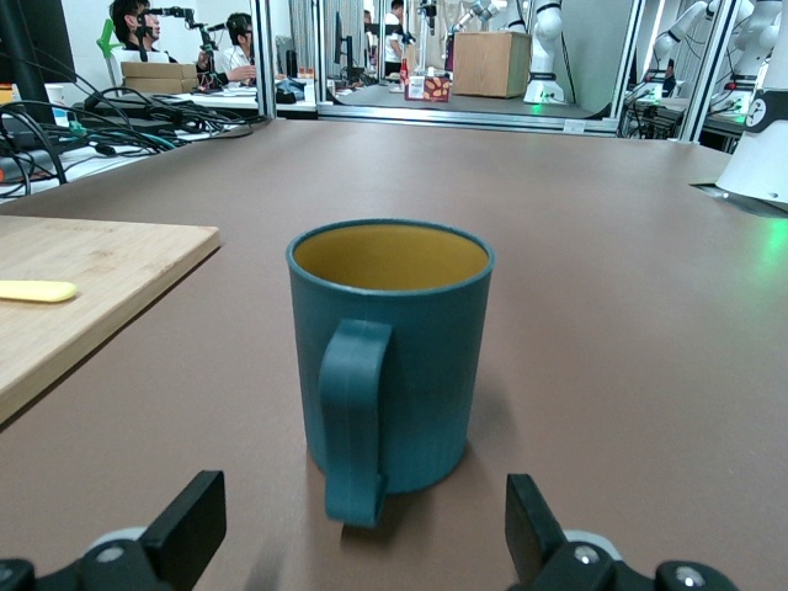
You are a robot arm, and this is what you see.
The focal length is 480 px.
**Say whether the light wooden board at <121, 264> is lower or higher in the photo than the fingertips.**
In the photo, the light wooden board at <121, 264> appears higher than the fingertips.

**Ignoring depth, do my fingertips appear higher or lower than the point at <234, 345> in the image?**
In the image, the fingertips appear lower than the point at <234, 345>.

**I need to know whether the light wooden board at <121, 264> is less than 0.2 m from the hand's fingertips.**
no

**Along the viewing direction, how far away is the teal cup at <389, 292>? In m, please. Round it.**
0.15 m, roughly.

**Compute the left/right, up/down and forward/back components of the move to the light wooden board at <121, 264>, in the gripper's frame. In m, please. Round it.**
Move 0.20 m left, 0.07 m up and 0.20 m forward.

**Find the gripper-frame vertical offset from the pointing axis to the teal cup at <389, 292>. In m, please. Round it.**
Move 0.07 m up.

